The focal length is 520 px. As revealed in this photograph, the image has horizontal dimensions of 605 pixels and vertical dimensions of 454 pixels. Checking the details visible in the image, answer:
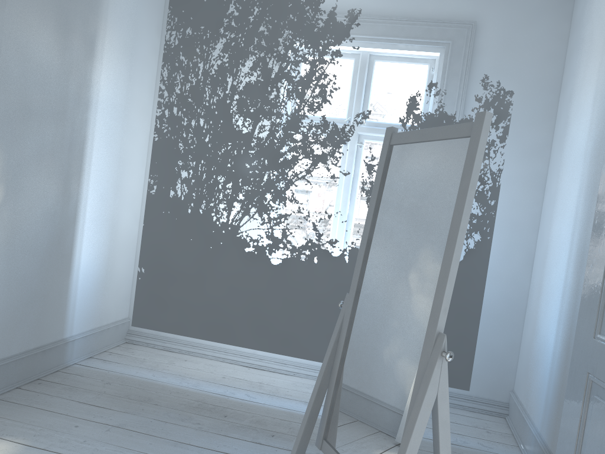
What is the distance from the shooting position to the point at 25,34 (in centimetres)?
262

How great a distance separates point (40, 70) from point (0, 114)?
1.20ft

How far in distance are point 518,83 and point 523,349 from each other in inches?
67.2

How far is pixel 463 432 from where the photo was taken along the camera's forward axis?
3.07 meters

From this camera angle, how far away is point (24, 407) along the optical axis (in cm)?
264

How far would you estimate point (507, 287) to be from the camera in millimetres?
3437

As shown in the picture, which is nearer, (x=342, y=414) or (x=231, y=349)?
(x=342, y=414)

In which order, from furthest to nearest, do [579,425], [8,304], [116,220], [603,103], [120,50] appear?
1. [116,220]
2. [120,50]
3. [8,304]
4. [603,103]
5. [579,425]

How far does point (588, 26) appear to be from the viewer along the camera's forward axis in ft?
9.58

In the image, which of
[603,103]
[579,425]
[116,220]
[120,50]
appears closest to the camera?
[579,425]

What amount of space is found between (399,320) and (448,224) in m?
0.32

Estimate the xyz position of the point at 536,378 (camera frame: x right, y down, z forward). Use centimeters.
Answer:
(132, 80, 294)

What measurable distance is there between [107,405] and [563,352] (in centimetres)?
235

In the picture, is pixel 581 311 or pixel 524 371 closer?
pixel 581 311

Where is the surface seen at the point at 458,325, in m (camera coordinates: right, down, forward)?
(0.89, 0.51, 3.00)

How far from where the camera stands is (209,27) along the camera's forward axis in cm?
326

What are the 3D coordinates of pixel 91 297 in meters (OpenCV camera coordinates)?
(-1.41, 0.41, 3.50)

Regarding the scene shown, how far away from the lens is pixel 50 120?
9.45 feet

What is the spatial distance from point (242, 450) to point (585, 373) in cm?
155

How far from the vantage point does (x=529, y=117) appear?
3386mm

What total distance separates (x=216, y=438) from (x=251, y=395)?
2.12ft

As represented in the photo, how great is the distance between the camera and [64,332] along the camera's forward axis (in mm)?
3269

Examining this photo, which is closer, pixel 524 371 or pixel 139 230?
pixel 524 371
